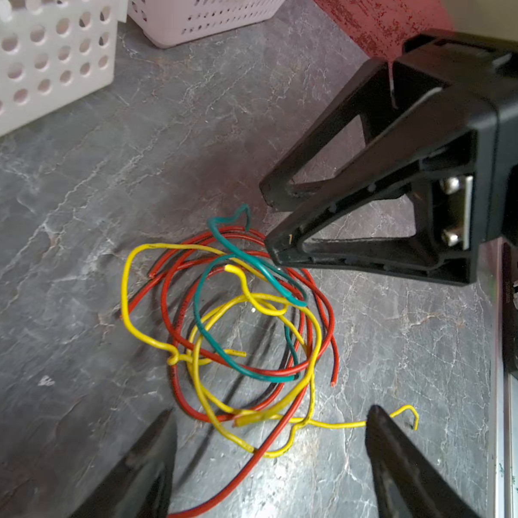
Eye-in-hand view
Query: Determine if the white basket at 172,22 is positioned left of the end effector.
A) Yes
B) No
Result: A)
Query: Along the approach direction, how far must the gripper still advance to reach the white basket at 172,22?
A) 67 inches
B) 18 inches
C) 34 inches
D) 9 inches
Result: D)
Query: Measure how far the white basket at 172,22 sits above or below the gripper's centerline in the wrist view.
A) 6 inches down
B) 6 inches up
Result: B)
